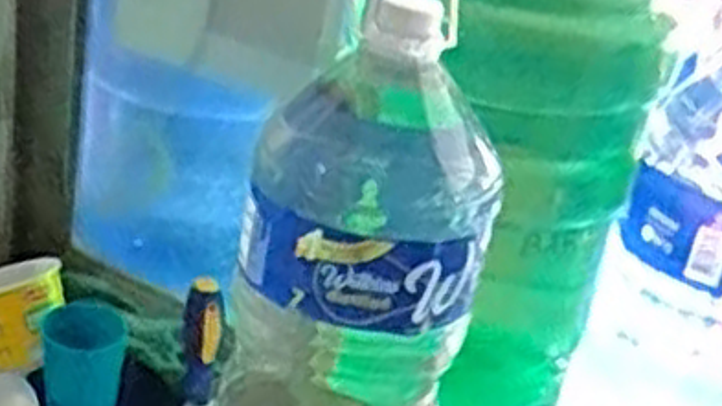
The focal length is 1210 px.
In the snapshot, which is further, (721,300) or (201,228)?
(201,228)

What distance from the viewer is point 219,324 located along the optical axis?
95.6 centimetres

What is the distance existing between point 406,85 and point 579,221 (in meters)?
0.224

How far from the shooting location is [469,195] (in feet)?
2.669

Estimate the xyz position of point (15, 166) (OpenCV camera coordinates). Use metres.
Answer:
(-0.302, -0.034, 1.036)

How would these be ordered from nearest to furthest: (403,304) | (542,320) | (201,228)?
(403,304) < (542,320) < (201,228)

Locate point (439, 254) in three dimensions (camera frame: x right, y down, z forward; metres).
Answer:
(0.051, 0.034, 0.807)

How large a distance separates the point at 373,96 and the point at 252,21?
21.2 centimetres

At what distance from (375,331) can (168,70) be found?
0.364 meters

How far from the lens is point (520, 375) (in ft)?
3.500

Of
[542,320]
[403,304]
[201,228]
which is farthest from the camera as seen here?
[201,228]

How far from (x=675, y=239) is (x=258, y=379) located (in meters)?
0.314

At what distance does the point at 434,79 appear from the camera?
0.835m

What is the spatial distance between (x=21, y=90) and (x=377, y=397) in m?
0.430

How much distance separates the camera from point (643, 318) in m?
0.957

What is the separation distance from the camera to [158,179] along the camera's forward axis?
3.724 ft

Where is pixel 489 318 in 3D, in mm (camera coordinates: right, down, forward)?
(107, 98, 1041)

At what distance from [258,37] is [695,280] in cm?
40.2

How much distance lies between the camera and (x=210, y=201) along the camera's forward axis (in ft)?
3.756

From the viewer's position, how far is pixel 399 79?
842 mm

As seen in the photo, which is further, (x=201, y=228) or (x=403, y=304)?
(x=201, y=228)

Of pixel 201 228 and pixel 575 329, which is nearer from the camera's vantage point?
pixel 575 329

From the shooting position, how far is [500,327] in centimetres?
104.7
